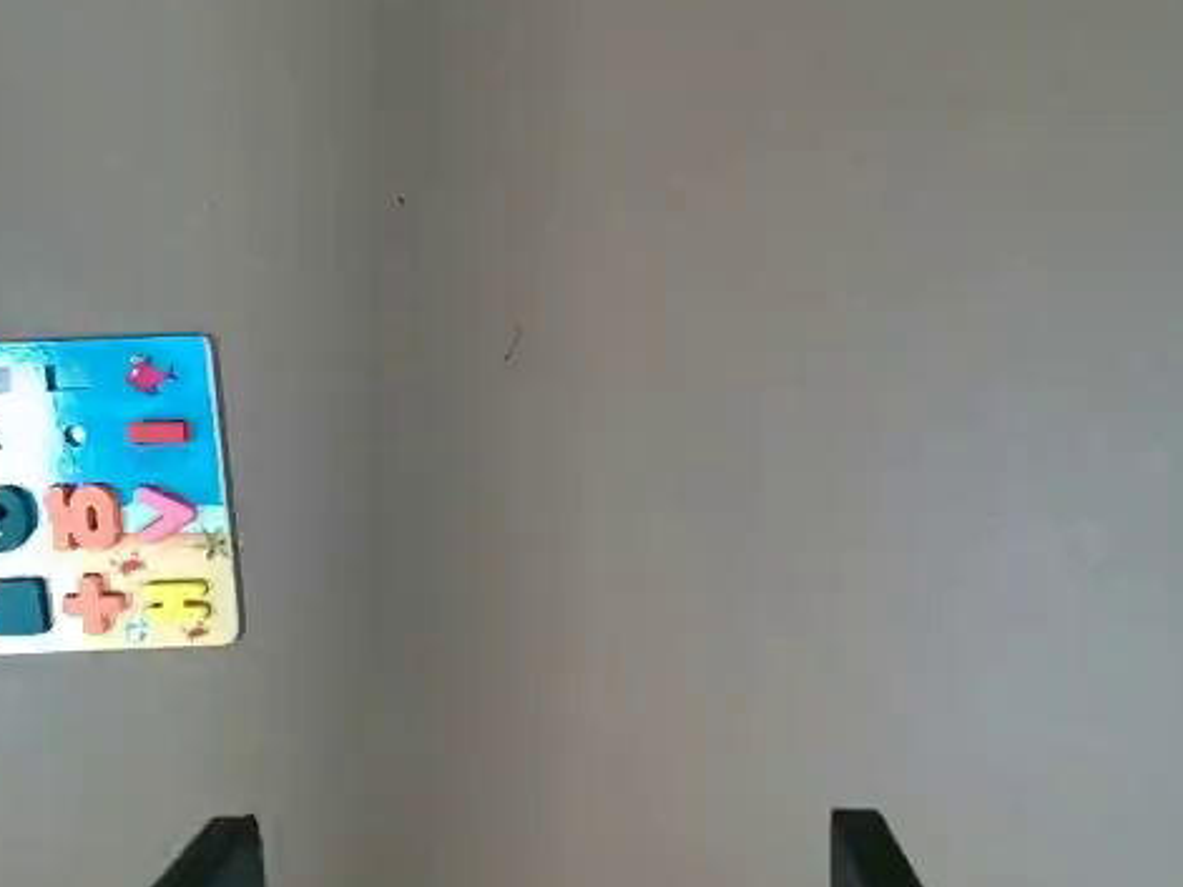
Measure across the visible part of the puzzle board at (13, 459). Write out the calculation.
Physical size: about 18.1 cm
Opposite edges: (9, 341), (21, 653)
Size in the image = sqrt((21 - 9)^2 + (653 - 341)^2) = 312 px
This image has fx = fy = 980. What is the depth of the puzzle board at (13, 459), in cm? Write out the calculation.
Depth = focal length * physical size / size in the image = 980 * 18.1 / 312 = 56.9 cm
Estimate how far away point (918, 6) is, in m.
0.509
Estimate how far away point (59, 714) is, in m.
0.575
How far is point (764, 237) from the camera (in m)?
0.529
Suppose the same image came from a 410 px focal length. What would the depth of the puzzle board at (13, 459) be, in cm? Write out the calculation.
Depth = focal length * physical size / size in the image = 410 * 18.1 / 312 = 23.8 cm
